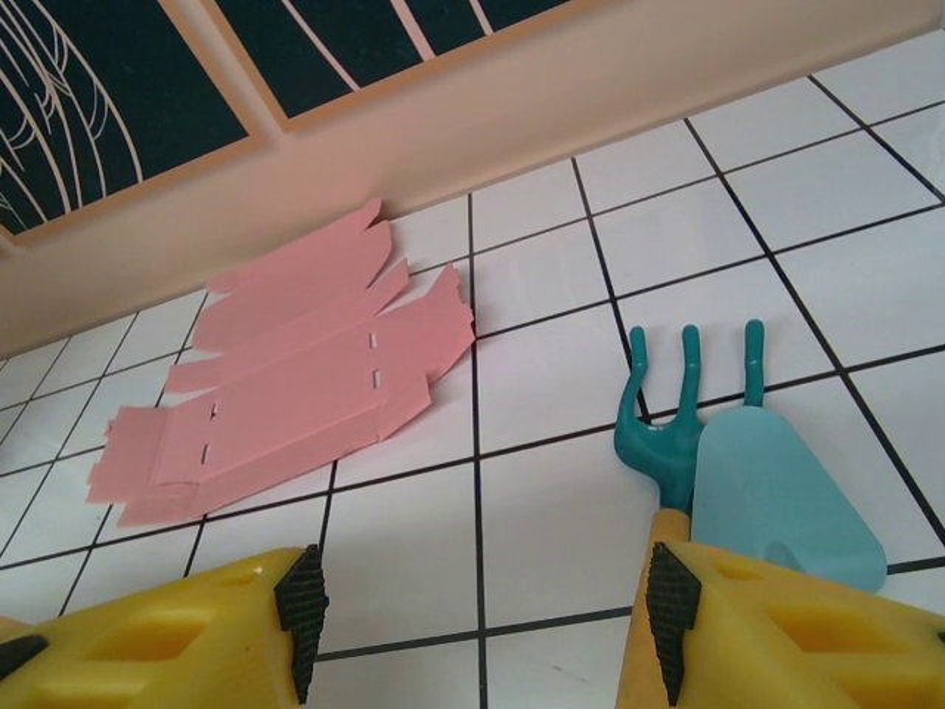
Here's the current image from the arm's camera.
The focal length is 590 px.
In this image, how far are the gripper's fingertips from the teal scoop @ (775,504)? I need it in centimeters. A rough figure will do. Don't use digits.
Answer: Twenty-one centimetres.
Give the horizontal offset in the image from the fingertips to the teal fork @ (674,448). I need it in centimeters. A rough figure will do. Don't use digits.
Answer: Ten centimetres right.
